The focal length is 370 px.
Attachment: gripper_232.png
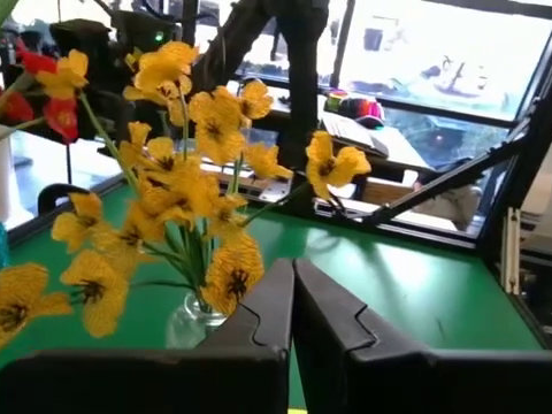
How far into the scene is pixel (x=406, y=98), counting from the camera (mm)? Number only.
3581
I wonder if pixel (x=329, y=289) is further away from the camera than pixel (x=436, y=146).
no
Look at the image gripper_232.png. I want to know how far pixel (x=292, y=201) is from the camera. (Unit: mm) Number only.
767
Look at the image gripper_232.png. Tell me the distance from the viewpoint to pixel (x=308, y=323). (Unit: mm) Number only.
83
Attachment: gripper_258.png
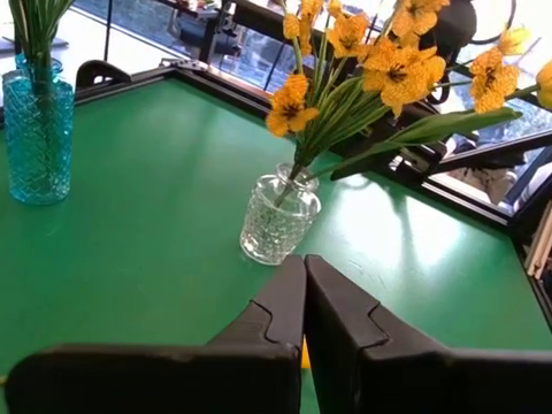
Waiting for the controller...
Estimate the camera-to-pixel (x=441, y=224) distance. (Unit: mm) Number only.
655
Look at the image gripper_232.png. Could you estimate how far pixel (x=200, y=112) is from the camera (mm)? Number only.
188
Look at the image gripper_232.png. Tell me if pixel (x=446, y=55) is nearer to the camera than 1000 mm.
no
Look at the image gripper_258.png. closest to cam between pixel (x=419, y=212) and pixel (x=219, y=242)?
pixel (x=219, y=242)
